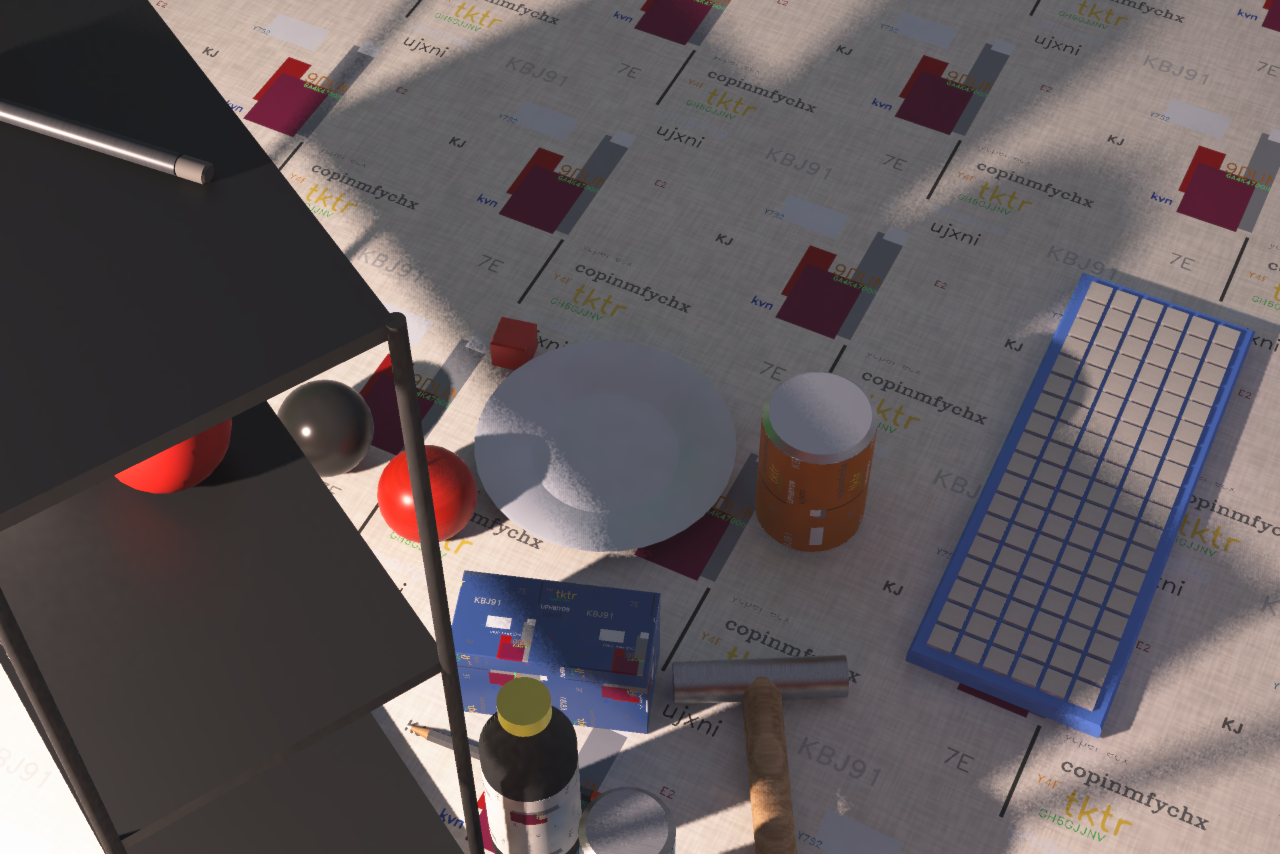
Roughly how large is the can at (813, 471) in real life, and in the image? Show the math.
Real span ~ 12.4 cm
Endpoints: (806, 551), (824, 372)
Span in the image = sqrt((824 - 806)**2 + (551 - 372)**2) = 180 px
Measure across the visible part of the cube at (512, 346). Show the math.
Real span ~ 3.5 cm
Endpoints: (508, 368), (519, 320)
Span in the image = sqrt((519 - 508)**2 + (368 - 320)**2) = 49 px
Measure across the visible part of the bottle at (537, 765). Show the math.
Real span ~ 5.4 cm
Endpoints: (481, 769), (578, 763)
Span in the image = sqrt((578 - 481)**2 + (769 - 763)**2) = 97 px
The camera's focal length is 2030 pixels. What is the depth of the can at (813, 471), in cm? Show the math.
Depth = focal length * real span / span in the image = 2030 * 12.4 / 180 = 139.8 cm
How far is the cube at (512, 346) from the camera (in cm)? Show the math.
Depth = focal length * real span / span in the image = 2030 * 3.5 / 49 = 145.0 cm
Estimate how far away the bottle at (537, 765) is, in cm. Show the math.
Depth = focal length * real span / span in the image = 2030 * 5.4 / 97 = 113.0 cm
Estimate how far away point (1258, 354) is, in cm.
146.2
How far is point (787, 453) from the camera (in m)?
1.278
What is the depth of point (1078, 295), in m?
1.477
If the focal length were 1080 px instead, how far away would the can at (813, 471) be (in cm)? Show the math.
Depth = focal length * real span / span in the image = 1080 * 12.4 / 180 = 74.4 cm
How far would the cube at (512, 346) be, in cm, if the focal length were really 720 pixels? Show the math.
Depth = focal length * real span / span in the image = 720 * 3.5 / 49 = 51.4 cm
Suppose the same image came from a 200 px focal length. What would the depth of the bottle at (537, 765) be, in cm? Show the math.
Depth = focal length * real span / span in the image = 200 * 5.4 / 97 = 11.1 cm
